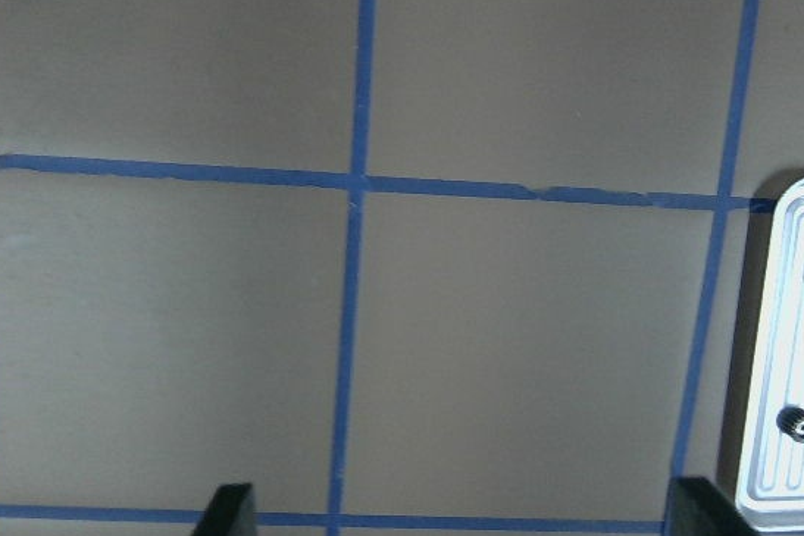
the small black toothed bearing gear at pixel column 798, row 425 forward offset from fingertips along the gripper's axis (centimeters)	30
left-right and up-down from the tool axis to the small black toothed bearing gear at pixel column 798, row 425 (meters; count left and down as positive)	-0.26, 0.10
